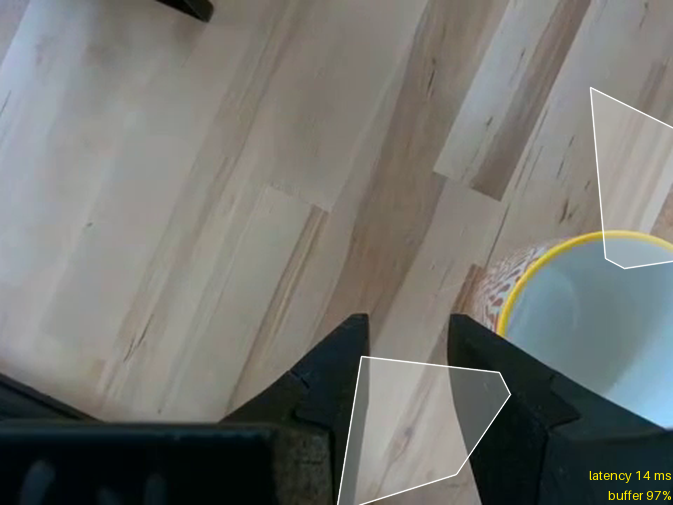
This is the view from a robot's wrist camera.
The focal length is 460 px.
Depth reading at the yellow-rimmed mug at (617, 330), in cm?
about 25.2 cm
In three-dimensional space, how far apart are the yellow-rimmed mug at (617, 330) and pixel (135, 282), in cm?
about 28.8 cm
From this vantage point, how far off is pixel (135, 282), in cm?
about 28.2 cm
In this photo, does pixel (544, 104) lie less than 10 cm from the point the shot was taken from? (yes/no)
no
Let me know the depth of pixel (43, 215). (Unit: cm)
about 28.7 cm
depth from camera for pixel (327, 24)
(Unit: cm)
about 27.2 cm
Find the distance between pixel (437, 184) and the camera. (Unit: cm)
about 26.4 cm
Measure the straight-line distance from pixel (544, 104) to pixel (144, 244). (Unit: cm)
about 25.2 cm
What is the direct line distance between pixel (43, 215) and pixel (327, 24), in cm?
about 20.6 cm
